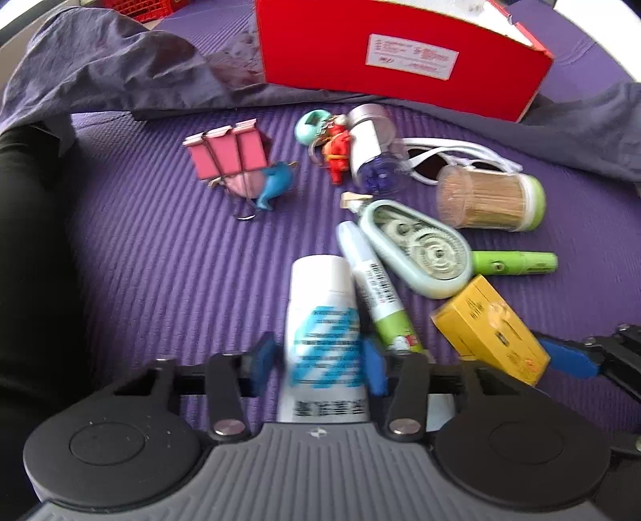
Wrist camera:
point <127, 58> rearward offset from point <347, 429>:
13cm
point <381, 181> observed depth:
21cm
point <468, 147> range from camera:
21cm
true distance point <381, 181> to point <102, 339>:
23cm
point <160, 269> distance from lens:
19cm
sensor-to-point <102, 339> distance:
16cm
